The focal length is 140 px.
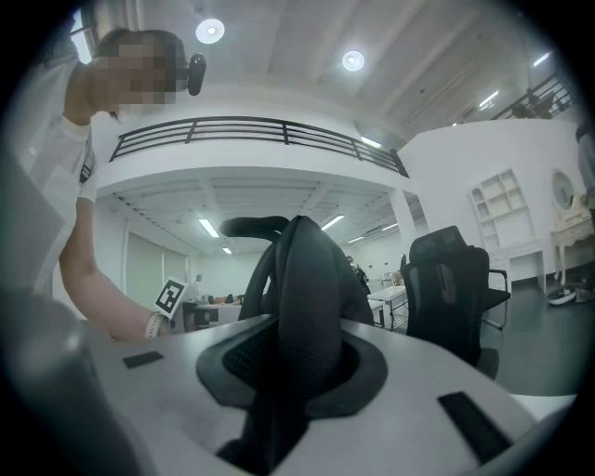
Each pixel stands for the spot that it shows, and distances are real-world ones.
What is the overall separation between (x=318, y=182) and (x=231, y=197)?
156.8cm

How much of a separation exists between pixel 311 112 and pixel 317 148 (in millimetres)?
1527

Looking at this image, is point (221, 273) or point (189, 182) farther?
point (221, 273)

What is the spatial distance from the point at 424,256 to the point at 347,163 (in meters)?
1.92

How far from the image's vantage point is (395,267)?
520.4 centimetres

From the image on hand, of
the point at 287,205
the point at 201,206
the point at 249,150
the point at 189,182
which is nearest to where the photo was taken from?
the point at 249,150

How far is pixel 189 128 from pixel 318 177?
7.257 feet

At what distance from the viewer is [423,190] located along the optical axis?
236.2cm

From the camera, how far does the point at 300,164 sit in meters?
1.70

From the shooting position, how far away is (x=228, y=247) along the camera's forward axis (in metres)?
4.89

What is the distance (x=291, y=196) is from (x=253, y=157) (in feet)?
4.13

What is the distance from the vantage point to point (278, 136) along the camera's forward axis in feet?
6.47

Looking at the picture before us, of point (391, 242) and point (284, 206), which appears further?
point (391, 242)

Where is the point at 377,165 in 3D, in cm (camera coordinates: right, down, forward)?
(178.6, -168.1, 266.9)

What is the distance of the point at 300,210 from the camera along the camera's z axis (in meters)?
3.28

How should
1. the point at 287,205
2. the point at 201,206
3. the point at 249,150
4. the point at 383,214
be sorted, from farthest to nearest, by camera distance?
the point at 383,214 > the point at 287,205 > the point at 201,206 > the point at 249,150

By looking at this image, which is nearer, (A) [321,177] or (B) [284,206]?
(A) [321,177]

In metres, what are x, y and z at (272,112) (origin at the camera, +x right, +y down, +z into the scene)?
(-0.517, -2.650, 2.281)

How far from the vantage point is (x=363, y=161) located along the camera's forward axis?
2.42 metres

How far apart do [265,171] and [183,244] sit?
4259 mm

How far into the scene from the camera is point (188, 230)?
311.2 cm

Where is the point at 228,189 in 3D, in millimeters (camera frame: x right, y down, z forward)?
(-1146, -840, 2099)

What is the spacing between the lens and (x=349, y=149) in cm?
240.9
